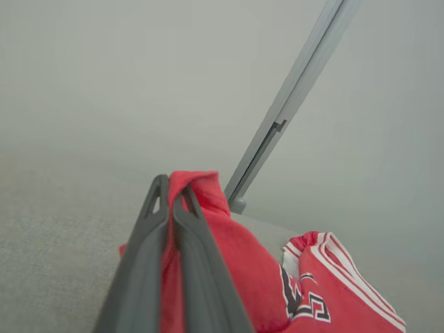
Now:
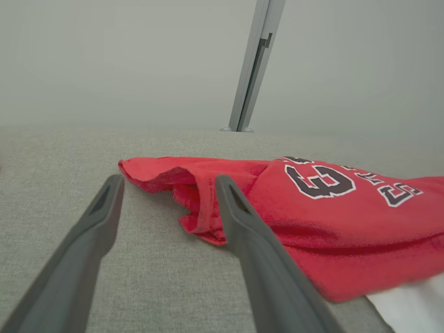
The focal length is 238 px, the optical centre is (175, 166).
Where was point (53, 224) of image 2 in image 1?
[13, 311]
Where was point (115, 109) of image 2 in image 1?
[118, 146]
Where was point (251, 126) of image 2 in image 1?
[245, 197]
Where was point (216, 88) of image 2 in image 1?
[221, 154]
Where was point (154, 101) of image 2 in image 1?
[158, 149]
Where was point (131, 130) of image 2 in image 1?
[128, 190]
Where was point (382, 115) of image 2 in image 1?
[370, 220]
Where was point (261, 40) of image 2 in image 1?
[275, 123]
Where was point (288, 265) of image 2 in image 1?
on the gripper
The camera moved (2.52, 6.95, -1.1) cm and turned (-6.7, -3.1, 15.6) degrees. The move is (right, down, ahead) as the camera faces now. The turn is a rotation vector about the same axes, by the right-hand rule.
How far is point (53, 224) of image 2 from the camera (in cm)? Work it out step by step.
In image 1: (13, 311)
Lens distortion: too large to triangulate
Depth by eye ≈ 21.3 cm
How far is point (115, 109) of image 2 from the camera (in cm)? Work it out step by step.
In image 1: (118, 146)
Lens distortion: small
Without the rotation = (118, 146) rotated by (6.7, 3.1, -15.6) degrees = (124, 133)
Shift in y = 133 − 109 = 24 px
Pixels from centre = 133 − 166 = -33 px
Depth = (focal length × move down − pixels from centre × move ahead) / shift = (238 × 6.95 − (-33) × (-1.1)) / 24 = (1654.1 − 36.3) / 24 = 1617.8 / 24 = 67.4 cm
